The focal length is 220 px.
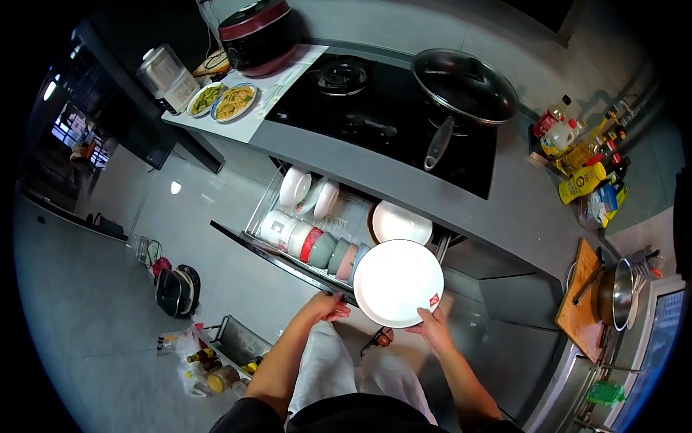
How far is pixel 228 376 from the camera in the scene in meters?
0.779

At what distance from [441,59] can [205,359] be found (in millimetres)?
1571

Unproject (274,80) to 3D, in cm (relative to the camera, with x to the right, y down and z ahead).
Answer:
(-32.0, -58.1, 71.7)

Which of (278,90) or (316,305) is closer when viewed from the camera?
(316,305)

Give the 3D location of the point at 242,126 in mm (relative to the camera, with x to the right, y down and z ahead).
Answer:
(-393, -346, 660)

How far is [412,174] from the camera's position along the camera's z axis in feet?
1.873

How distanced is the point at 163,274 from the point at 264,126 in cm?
137.2

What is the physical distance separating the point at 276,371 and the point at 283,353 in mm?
40

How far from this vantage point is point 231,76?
0.766 metres

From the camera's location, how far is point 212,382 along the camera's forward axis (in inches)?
26.43

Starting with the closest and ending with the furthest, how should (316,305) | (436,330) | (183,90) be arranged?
(436,330), (316,305), (183,90)

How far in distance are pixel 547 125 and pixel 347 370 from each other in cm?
99.5

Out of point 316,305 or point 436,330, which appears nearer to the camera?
point 436,330

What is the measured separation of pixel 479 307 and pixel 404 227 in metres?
0.850

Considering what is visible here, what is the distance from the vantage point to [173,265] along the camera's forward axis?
131.1cm

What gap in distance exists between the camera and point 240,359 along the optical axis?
43.37 inches

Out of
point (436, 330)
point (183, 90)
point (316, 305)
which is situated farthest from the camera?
point (183, 90)

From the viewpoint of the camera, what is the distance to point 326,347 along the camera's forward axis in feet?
2.159

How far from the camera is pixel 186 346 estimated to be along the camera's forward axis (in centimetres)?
72.5

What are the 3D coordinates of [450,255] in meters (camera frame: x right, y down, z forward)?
(0.568, 0.181, 1.218)

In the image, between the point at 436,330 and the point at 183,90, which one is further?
the point at 183,90

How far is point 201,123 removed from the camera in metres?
0.711

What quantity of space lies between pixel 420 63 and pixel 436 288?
1.951 ft
